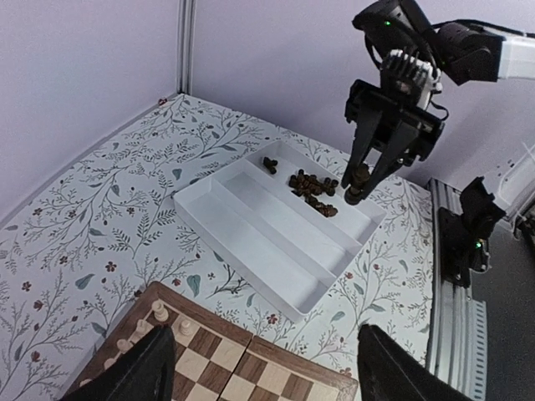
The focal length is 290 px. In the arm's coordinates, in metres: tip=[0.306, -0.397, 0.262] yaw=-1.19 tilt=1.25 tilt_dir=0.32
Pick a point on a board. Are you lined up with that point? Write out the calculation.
Board: at (226, 363)
Going straight down, the gripper lands at: (228, 398)
Gap right in the picture ~ -0.006 m
Gap up in the picture ~ 0.038 m
Picture right, in the arm's axes = (cos(yaw), sin(yaw)) = (cos(-1.19), sin(-1.19)) = (0.372, -0.928)
Picture up, in the arm's axes = (-sin(yaw), cos(yaw)) = (0.928, 0.372)
Move = gap right * picture right + gap up * picture up = -0.006 * (0.372, -0.928) + 0.038 * (0.928, 0.372) = (0.033, 0.020) m
Goal = tip + move = (0.306, -0.397) + (0.033, 0.020) = (0.339, -0.377) m
Distance to move = sqrt(0.033**2 + 0.020**2) = 0.039 m
Lined up (within 0.02 m)? 0.039 >= 0.02, so no
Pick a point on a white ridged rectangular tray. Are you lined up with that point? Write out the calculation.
White ridged rectangular tray: at (290, 251)
Going straight down, the gripper lands at: (228, 398)
Gap right in the picture ~ 0.077 m
Gap up in the picture ~ 0.212 m
Picture right, in the arm's axes = (cos(yaw), sin(yaw)) = (cos(-1.19), sin(-1.19)) = (0.372, -0.928)
Picture up, in the arm's axes = (-sin(yaw), cos(yaw)) = (0.928, 0.372)
Move = gap right * picture right + gap up * picture up = 0.077 * (0.372, -0.928) + 0.212 * (0.928, 0.372) = (0.225, 0.007) m
Goal = tip + move = (0.306, -0.397) + (0.225, 0.007) = (0.531, -0.390) m
Distance to move = sqrt(0.225**2 + 0.007**2) = 0.225 m
Lined up (within 0.02 m)? 0.225 >= 0.02, so no
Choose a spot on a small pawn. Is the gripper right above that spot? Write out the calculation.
Small pawn: at (160, 312)
Going straight down, the gripper lands at: (228, 398)
Gap right in the picture ~ -0.084 m
Gap up in the picture ~ 0.083 m
Picture right, in the arm's axes = (cos(yaw), sin(yaw)) = (cos(-1.19), sin(-1.19)) = (0.372, -0.928)
Picture up, in the arm's axes = (-sin(yaw), cos(yaw)) = (0.928, 0.372)
Move = gap right * picture right + gap up * picture up = -0.084 * (0.372, -0.928) + 0.083 * (0.928, 0.372) = (0.046, 0.109) m
Goal = tip + move = (0.306, -0.397) + (0.046, 0.109) = (0.352, -0.288) m
Distance to move = sqrt(0.046**2 + 0.109**2) = 0.118 m
Lined up (within 0.02 m)? 0.118 >= 0.02, so no
